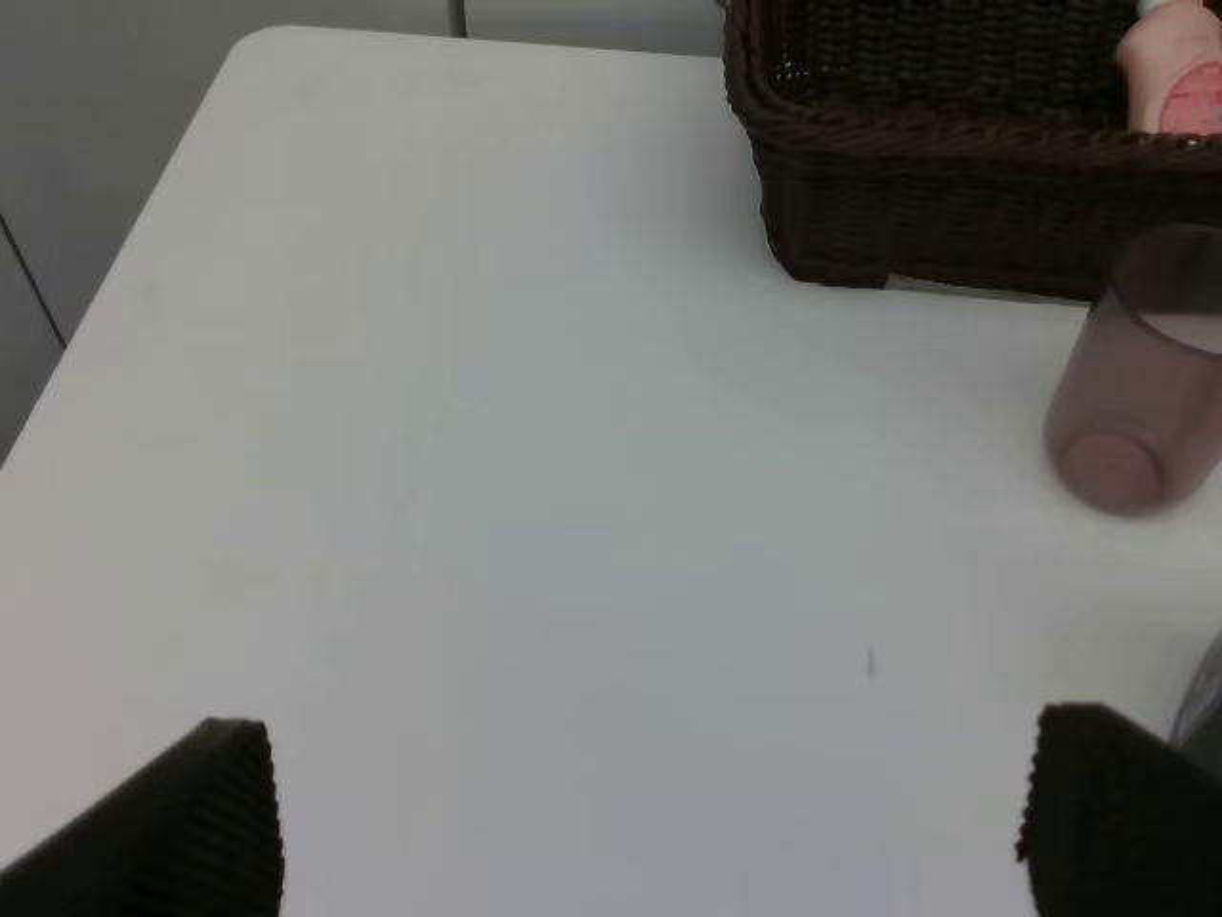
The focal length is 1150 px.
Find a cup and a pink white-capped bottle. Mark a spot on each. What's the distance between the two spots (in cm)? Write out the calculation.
Cup: pixel (1135, 415), depth ≈ 41.7 cm
Pink white-capped bottle: pixel (1169, 56), depth ≈ 53.3 cm
Difference in the image plane ≈ 18.1 cm
Depth difference = 53.3 - 41.7 = 11.6 cm
Total distance = √(difference in the image plane² + depth difference²) = √(18.1² + 11.6²) = 21.5 cm
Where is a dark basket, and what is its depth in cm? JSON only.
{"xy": [944, 142], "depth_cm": 44.8}
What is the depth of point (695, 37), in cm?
67.8
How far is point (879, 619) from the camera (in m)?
0.428
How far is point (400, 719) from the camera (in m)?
0.398
